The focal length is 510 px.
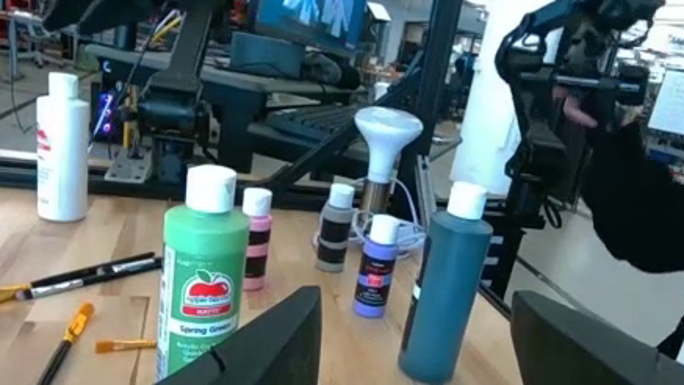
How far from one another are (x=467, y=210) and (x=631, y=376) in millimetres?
312

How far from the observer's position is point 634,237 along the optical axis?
0.59m

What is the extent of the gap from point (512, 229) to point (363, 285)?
53.6 cm

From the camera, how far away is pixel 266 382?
69 millimetres

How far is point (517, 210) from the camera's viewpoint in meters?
0.90

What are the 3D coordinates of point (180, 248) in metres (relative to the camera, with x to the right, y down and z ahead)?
(-0.092, 0.032, 0.297)

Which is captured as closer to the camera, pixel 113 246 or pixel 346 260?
pixel 113 246

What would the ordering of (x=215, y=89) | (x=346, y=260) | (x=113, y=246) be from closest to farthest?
(x=113, y=246) < (x=346, y=260) < (x=215, y=89)

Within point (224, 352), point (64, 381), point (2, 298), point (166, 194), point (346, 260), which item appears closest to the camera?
point (224, 352)

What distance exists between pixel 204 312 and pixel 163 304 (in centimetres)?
2.7

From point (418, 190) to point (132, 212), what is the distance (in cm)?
39.7

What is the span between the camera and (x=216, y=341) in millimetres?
311

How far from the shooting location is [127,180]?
2.258 feet

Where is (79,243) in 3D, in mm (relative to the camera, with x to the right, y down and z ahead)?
(-269, 53, 532)

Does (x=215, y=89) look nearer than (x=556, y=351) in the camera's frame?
No

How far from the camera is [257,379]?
2.61 inches

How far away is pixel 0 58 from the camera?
12.661 ft

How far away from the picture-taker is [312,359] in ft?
0.31

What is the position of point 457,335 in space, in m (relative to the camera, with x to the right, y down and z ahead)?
(0.092, 0.113, 0.390)

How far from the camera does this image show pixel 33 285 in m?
0.43

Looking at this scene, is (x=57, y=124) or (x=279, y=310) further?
(x=57, y=124)

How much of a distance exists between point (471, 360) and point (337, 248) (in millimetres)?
196

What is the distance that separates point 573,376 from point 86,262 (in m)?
0.51
